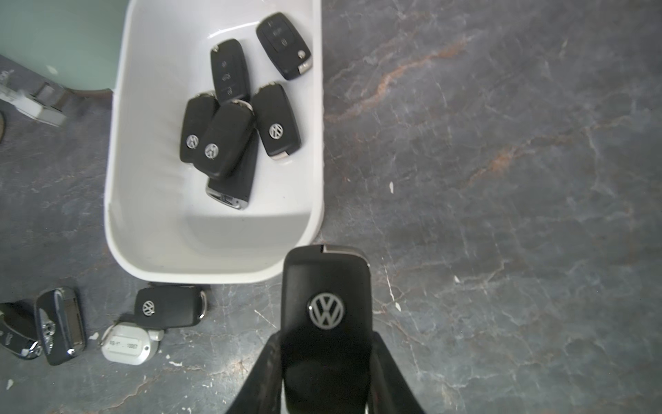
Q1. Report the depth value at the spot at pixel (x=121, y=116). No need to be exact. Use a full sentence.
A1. The distance from the camera to the spot at pixel (x=121, y=116) comes out to 7 in.

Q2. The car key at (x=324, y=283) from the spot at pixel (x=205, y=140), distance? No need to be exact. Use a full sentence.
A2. The distance of the car key at (x=324, y=283) from the spot at pixel (x=205, y=140) is about 7 in.

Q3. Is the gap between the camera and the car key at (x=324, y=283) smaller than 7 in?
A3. Yes

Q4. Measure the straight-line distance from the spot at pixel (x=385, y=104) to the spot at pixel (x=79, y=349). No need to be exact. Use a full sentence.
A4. The Euclidean distance from the spot at pixel (x=385, y=104) to the spot at pixel (x=79, y=349) measures 14 in.

